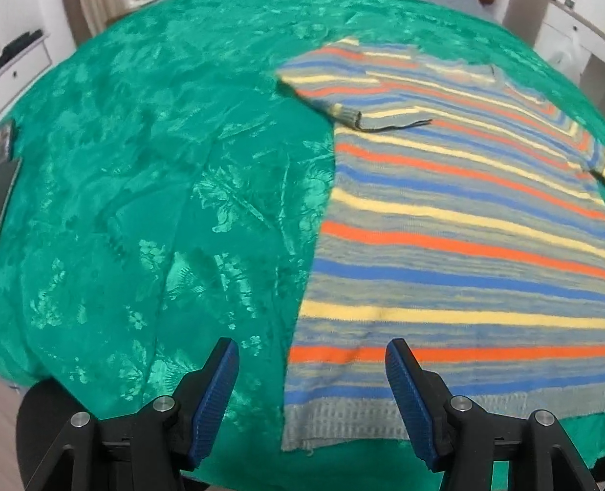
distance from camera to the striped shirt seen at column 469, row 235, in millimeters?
195 mm.

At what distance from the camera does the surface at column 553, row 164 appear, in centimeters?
24.6 cm.

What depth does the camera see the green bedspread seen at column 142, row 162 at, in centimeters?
23.6 cm.

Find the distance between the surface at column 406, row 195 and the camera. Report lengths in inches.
8.3 in.

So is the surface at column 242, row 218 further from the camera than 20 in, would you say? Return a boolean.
False

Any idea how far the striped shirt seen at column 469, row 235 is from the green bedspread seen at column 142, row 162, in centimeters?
27.3 cm.

